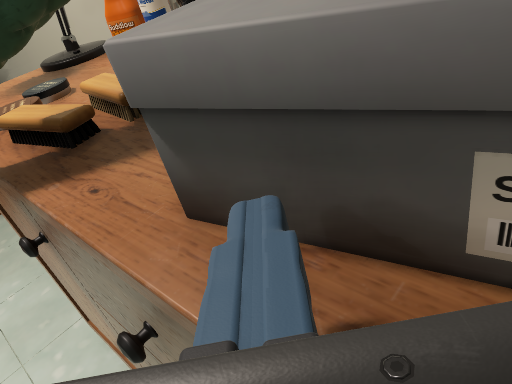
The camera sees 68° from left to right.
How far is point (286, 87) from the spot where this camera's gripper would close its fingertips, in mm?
54

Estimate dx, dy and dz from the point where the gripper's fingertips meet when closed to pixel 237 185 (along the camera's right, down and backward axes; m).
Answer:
(-0.012, -0.015, -0.060)

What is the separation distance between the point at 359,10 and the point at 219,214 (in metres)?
0.148

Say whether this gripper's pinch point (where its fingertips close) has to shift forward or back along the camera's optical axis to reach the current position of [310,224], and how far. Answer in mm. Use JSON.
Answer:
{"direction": "forward", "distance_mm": 49}

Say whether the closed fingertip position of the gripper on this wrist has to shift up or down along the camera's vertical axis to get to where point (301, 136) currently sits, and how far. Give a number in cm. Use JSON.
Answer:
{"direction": "up", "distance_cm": 3.6}

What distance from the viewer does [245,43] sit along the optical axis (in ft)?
0.494

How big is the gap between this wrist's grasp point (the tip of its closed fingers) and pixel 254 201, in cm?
1.0

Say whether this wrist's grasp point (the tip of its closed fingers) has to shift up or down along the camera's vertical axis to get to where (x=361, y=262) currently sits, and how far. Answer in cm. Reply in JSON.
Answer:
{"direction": "down", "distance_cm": 2.4}

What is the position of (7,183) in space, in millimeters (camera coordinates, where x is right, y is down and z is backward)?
(-256, -9, -393)

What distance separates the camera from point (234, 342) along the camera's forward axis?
0.080 metres

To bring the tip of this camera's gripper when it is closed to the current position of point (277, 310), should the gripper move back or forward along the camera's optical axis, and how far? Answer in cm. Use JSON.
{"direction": "back", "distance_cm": 6.4}

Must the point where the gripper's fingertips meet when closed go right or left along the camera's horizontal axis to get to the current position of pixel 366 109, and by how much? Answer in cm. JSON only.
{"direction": "right", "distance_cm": 3.9}

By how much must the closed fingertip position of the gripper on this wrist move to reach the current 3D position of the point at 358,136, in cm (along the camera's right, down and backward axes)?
(4.0, -3.4, -0.2)

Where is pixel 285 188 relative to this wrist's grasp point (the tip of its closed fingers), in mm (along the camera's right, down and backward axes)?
(13, -13, -42)

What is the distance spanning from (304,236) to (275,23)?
0.112 m

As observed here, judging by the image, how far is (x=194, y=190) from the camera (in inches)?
9.31

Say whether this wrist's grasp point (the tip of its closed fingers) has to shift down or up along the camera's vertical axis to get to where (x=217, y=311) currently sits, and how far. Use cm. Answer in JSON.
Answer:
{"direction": "down", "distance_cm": 1.8}

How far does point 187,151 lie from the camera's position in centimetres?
21.7

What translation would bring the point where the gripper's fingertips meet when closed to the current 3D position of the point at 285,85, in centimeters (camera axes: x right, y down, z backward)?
(1.0, -5.4, 0.0)

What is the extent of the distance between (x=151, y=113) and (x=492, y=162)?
16.5 cm
